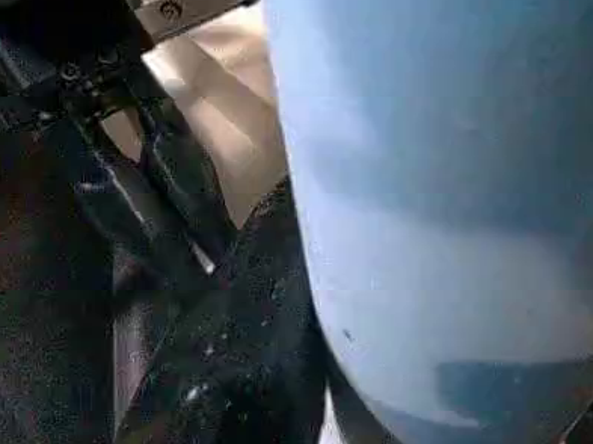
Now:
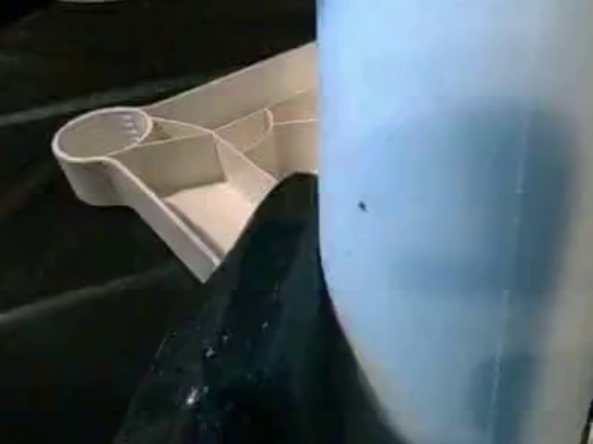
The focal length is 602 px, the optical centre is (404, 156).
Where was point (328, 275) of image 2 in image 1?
moved
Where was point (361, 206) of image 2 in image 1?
moved
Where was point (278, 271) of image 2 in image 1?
on the gripper
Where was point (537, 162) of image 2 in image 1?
moved
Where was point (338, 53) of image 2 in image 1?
moved
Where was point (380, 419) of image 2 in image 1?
moved
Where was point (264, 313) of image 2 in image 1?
on the gripper
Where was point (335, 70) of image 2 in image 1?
moved
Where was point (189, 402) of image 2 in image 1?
on the gripper
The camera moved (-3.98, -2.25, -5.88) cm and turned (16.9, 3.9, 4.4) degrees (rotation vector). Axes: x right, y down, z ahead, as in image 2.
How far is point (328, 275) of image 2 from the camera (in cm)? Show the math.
In image 1: it moved, so can't triangulate
Estimated depth ~ 7.6 cm
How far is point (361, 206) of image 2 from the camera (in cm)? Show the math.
In image 1: it moved, so can't triangulate
Estimated depth ~ 6.8 cm
